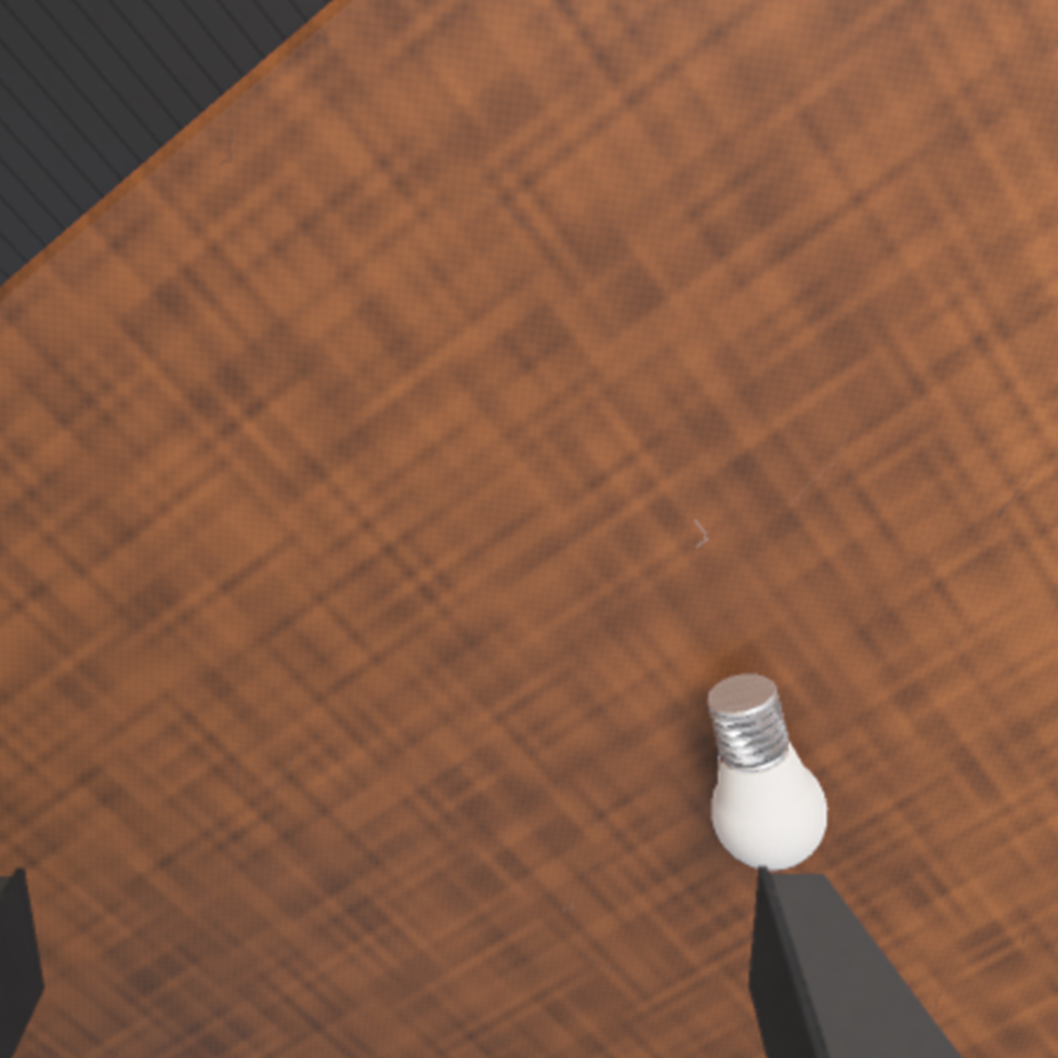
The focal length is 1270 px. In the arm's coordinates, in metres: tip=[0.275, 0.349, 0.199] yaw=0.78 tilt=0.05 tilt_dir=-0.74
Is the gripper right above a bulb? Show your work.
Bulb: pixel (761, 778)
Going straight down, the gripper lands at: (445, 444)
Gap right in the picture ≈ 0.060 m
Gap up in the picture ≈ -0.061 m
Picture right, in the arm's axes = (cos(yaw), sin(yaw)) = (cos(0.78), sin(0.78)) = (0.711, 0.703)
Picture up, in the arm's axes = (-sin(yaw), cos(yaw)) = (-0.703, 0.711)
Move = gap right · picture right + gap up · picture up = 0.060 · (0.711, 0.703) + (-0.061) · (-0.703, 0.711) = (0.086, -0.001) m
Goal = tip + move = (0.275, 0.349) + (0.086, -0.001) = (0.361, 0.348) m
Length of the move = √(0.086² + (-0.001)²) = 0.086 m
Lined up (within 0.02 m)? 0.086 ≥ 0.02, so no
